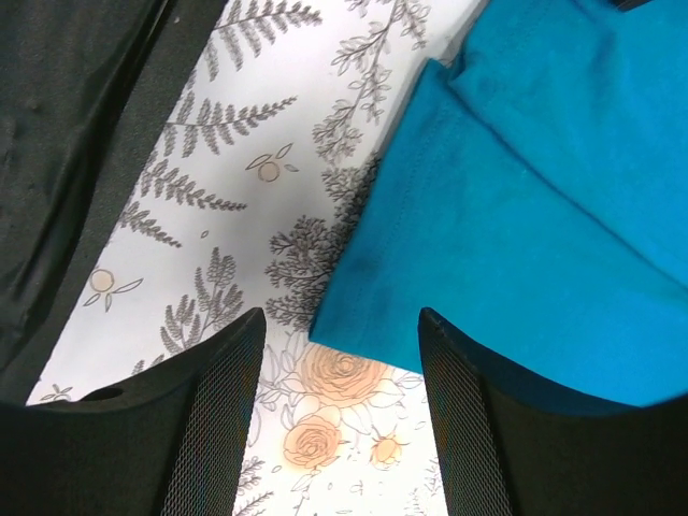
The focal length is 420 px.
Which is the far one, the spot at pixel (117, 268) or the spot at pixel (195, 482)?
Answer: Probably the spot at pixel (117, 268).
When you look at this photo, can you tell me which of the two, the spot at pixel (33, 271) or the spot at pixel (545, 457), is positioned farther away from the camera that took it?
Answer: The spot at pixel (33, 271) is further away.
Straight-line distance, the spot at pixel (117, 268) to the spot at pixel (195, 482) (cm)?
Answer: roughly 10.0 centimetres
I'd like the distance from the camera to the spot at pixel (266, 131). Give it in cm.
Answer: Somewhere near 15.3 centimetres.
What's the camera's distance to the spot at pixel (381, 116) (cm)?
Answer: I'd estimate 16.2 centimetres.
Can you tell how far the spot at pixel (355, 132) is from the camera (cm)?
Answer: It's 16.1 centimetres away.
